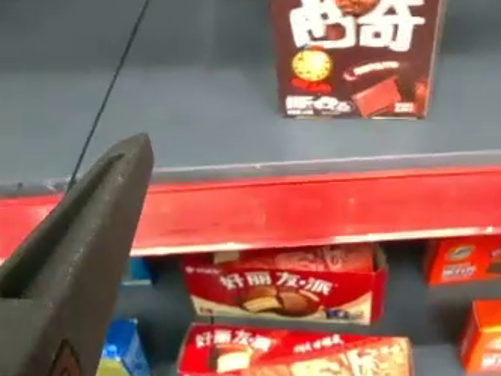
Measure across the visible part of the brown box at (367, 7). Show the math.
True size ≈ 9.0 cm
Endpoints: (271, 7), (444, 7)
Size in pixels = 444 − 271 = 173 px
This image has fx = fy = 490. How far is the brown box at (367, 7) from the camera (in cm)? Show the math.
Distance = focal length × true size / size in pixels = 490 × 9.0 / 173 = 25.5 cm
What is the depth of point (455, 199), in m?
0.274
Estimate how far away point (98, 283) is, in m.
0.090
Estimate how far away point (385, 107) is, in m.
0.296
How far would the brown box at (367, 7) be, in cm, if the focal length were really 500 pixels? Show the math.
Distance = focal length × true size / size in pixels = 500 × 9.0 / 173 = 26.0 cm
